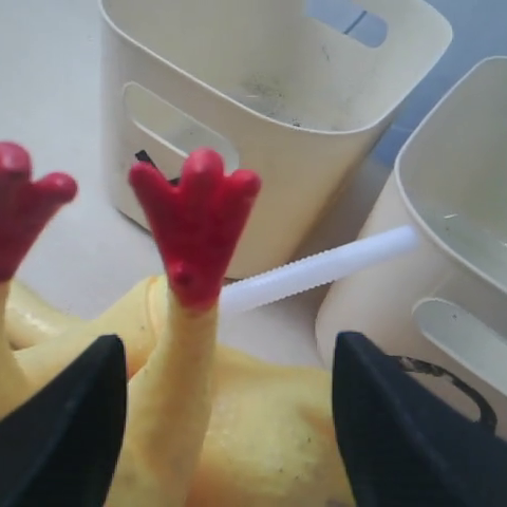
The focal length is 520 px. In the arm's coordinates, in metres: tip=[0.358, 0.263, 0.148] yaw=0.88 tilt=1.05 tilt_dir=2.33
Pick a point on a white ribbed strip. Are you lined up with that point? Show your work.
White ribbed strip: at (318, 270)
Where the gripper would land if lowered vertically: (193, 430)
Gap right in the picture ≈ 0.048 m
Gap up in the picture ≈ 0.069 m
Picture right, in the arm's axes = (cos(yaw), sin(yaw)) = (cos(0.88), sin(0.88)) = (0.637, 0.771)
Picture up, in the arm's axes = (-sin(yaw), cos(yaw)) = (-0.771, 0.637)
Move = gap right × picture right + gap up × picture up = 0.048 × (0.637, 0.771) + 0.069 × (-0.771, 0.637) = (-0.023, 0.081) m
New position = tip + move = (0.358, 0.263) + (-0.023, 0.081) = (0.335, 0.344) m
Distance to move = √((-0.023)² + 0.081²) = 0.084 m
Lined up (within 0.02 m)? 0.084 ≥ 0.02, so no
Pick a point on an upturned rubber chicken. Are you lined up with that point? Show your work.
Upturned rubber chicken: at (259, 433)
Where the gripper would land if lowered vertically: (193, 430)
Gap right in the picture ≈ 0.035 m
Gap up in the picture ≈ 0.019 m
Picture right, in the arm's axes = (cos(yaw), sin(yaw)) = (cos(0.88), sin(0.88)) = (0.637, 0.771)
Picture up, in the arm's axes = (-sin(yaw), cos(yaw)) = (-0.771, 0.637)
Move = gap right × picture right + gap up × picture up = 0.035 × (0.637, 0.771) + 0.019 × (-0.771, 0.637) = (0.008, 0.039) m
New position = tip + move = (0.358, 0.263) + (0.008, 0.039) = (0.366, 0.302) m
Distance to move = √(0.008² + 0.039²) = 0.040 m
Lined up (within 0.02 m)? 0.040 ≥ 0.02, so no
